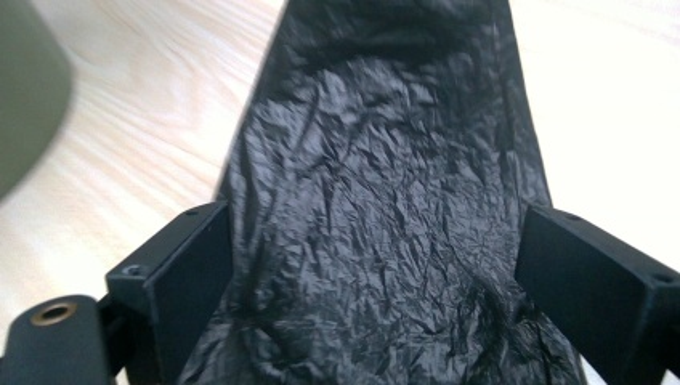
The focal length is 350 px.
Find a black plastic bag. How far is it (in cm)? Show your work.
Pixel: (384, 180)
Endpoints: (220, 191), (547, 191)
Span in the image = 547 − 220 = 327 px
Physical span ≈ 12.0 cm
Depth = focal length × physical span / span in the image = 350 × 12.0 / 327 = 12.8 cm
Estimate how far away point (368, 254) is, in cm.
11.7
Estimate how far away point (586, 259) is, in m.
0.07
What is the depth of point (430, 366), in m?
0.10
